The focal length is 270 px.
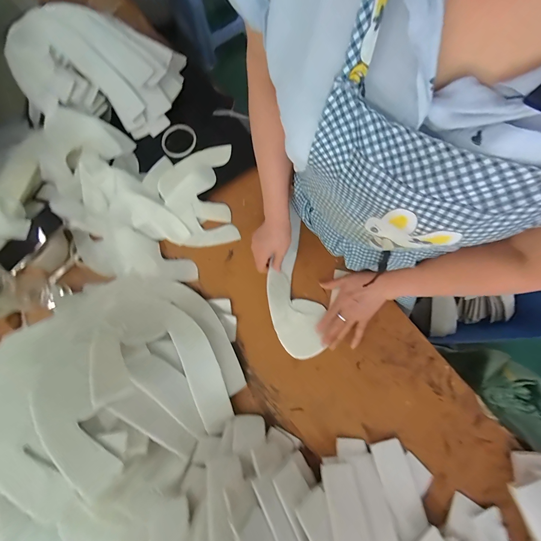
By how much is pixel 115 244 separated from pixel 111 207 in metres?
0.08

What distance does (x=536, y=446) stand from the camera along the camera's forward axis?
521mm

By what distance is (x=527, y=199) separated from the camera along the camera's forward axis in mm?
173

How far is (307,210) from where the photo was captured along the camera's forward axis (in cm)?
46.8

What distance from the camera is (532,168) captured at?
0.524 feet

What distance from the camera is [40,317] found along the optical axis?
569 millimetres

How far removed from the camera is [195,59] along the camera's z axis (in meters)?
1.45

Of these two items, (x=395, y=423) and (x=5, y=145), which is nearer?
(x=395, y=423)

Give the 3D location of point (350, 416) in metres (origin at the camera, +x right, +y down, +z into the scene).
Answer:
(0.155, 0.282, 0.521)

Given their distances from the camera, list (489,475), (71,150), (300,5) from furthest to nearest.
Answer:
(71,150) → (489,475) → (300,5)

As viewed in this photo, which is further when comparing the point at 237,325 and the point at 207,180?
the point at 207,180

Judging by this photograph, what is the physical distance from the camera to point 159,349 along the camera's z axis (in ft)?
1.60

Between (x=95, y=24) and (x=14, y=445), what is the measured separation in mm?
843

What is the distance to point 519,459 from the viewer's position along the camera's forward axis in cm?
47.4

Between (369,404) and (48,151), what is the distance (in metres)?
0.89

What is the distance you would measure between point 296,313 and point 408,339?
23.4 cm

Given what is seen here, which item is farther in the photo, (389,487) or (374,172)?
(389,487)

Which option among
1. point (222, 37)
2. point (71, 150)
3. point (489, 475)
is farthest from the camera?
point (222, 37)

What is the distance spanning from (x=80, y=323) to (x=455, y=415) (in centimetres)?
72.1

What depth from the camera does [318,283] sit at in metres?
0.58

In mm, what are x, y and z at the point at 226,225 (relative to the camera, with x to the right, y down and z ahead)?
(-103, -104, 627)

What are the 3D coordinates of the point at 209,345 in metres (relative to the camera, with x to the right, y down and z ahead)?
(-0.124, 0.150, 0.543)

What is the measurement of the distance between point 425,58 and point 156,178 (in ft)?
1.99
